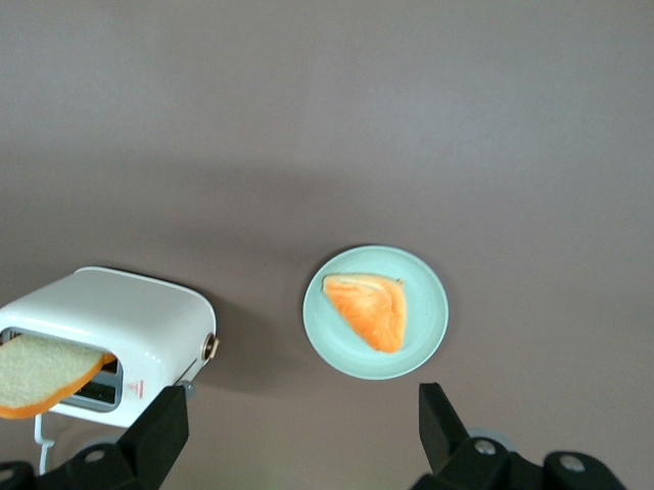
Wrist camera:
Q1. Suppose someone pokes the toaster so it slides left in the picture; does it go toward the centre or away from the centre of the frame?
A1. away from the centre

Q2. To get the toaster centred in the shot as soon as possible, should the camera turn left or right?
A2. left

